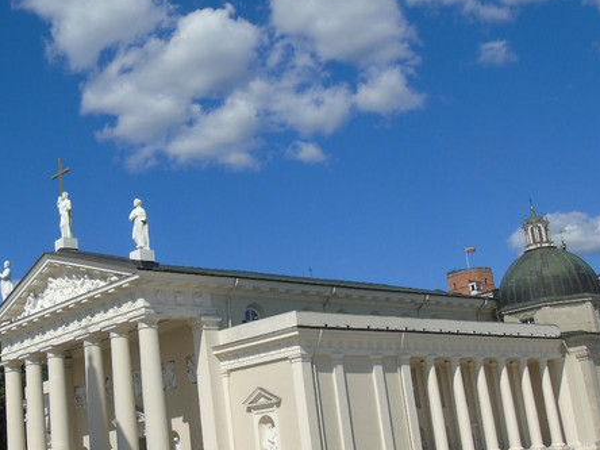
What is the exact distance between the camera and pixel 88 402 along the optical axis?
43831mm

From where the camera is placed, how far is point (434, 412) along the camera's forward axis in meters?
47.6

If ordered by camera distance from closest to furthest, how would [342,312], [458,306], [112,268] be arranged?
[112,268]
[342,312]
[458,306]

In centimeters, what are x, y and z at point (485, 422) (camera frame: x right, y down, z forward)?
(975, 1042, 5082)

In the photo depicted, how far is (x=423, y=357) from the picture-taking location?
1884 inches

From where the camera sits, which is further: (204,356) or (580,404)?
(580,404)

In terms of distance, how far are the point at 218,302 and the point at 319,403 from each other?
711 cm

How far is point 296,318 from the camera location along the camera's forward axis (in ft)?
134

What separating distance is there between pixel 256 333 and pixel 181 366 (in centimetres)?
581

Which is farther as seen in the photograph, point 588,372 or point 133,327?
point 588,372

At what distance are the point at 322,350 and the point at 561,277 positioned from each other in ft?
93.3

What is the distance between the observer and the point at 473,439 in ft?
168

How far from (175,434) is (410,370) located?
12.0 metres

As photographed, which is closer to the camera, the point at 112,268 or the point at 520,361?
the point at 112,268

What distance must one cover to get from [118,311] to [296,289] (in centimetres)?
1010

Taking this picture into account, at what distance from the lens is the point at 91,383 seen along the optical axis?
43939 mm

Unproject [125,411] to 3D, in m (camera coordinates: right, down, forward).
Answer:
(-7.72, 8.24, 40.93)

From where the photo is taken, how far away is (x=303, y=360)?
4047 cm

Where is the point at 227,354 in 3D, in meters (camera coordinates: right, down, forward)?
(-3.35, 5.98, 43.08)

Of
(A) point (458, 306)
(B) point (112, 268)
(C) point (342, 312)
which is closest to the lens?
(B) point (112, 268)

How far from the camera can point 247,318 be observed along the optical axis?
45902 millimetres

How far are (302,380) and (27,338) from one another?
17.1 m

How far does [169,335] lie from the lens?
46729 mm
